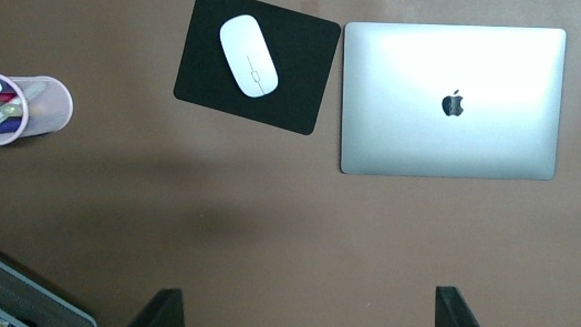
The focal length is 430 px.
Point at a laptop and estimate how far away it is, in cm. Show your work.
Position in the image: (444, 101)
Endpoints: (342, 97), (560, 104)
Span in pixels = √((560 − 342)² + (104 − 97)²) = 218 px
Physical span ≈ 30.3 cm
Depth = focal length × physical span ÷ span in pixels = 430 × 30.3 ÷ 218 = 59.8 cm
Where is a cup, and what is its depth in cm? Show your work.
Position in the image: (39, 110)
Endpoints: (27, 77), (27, 135)
Span in pixels = 135 − 77 = 58 px
Physical span ≈ 7.8 cm
Depth = focal length × physical span ÷ span in pixels = 430 × 7.8 ÷ 58 = 57.8 cm
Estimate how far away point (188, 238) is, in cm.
63.8
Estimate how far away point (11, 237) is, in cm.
64.7
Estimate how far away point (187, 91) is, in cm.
61.3
